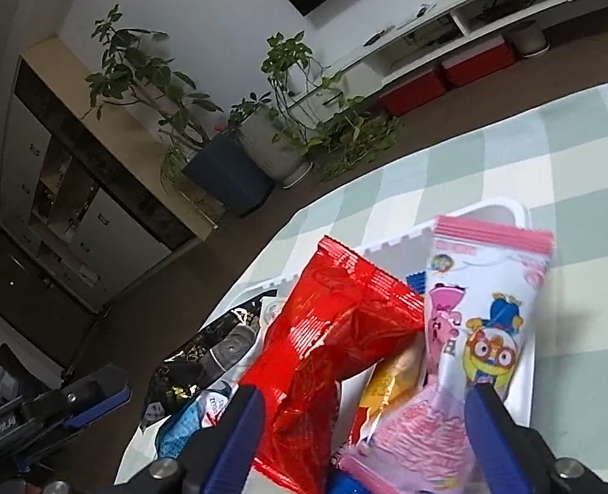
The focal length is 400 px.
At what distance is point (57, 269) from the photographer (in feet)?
13.998

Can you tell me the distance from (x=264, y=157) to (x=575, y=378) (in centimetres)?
239.4

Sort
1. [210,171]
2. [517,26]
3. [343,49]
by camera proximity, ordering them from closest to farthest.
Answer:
[517,26] → [343,49] → [210,171]

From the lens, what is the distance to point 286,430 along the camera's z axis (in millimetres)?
147

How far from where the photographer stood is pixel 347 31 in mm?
1993

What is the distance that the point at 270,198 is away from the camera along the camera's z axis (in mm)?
2607

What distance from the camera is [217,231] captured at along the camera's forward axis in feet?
9.701

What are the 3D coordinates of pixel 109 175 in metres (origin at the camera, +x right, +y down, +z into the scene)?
(-1.544, -0.589, 2.861)

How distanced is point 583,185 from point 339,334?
0.566ft

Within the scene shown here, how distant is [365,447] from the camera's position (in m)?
0.135

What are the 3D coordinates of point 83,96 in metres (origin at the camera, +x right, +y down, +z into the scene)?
(-1.649, -1.131, 2.488)

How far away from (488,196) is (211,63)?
8.016ft

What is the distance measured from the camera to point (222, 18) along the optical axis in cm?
208.1

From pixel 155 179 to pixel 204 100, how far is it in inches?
29.35

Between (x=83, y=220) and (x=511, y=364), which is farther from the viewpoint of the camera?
(x=83, y=220)

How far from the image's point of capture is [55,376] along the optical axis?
3.880 meters

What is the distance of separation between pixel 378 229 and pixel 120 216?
10.906 feet

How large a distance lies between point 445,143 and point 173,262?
3.305 m

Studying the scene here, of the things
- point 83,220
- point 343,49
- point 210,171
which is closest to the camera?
point 343,49

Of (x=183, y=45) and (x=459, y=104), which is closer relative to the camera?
(x=459, y=104)

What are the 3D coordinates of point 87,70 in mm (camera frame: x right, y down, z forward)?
(-1733, -1407, 2586)

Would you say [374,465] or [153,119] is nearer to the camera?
[374,465]

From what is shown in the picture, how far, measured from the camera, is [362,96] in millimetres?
2011
